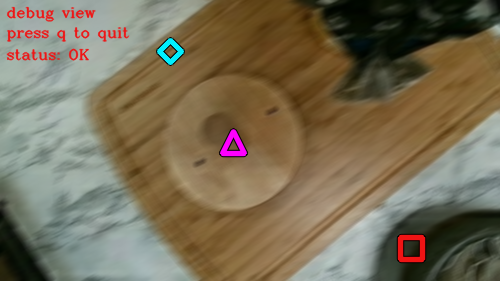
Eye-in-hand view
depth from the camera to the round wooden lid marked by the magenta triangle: 38.2 cm
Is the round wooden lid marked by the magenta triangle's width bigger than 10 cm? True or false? true
